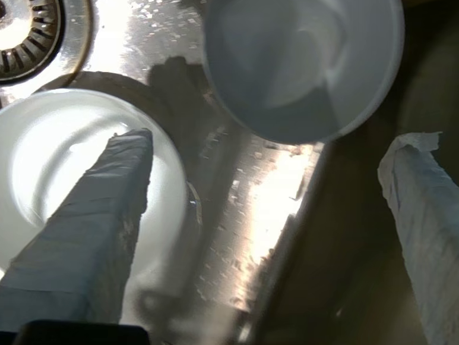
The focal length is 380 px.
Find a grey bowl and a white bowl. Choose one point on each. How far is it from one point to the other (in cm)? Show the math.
Grey bowl: pixel (303, 44), depth ≈ 27.1 cm
White bowl: pixel (30, 164), depth ≈ 24.8 cm
Offset in the image plane ≈ 20.1 cm
Depth offset = 27.1 - 24.8 = 2.3 cm
Distance = √(offset in the image plane² + depth offset²) = √(20.1² + 2.3²) = 20.2 cm
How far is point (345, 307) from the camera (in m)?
0.237
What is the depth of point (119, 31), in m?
0.244
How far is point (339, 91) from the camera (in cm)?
26.3
